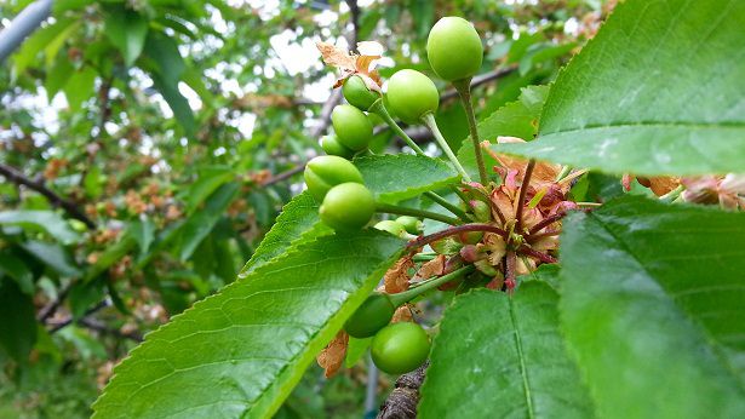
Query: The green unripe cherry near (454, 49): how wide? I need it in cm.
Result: ~1.1 cm
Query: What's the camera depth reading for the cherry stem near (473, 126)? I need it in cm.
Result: ~20.0 cm
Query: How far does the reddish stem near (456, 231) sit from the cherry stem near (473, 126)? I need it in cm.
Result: ~2.2 cm
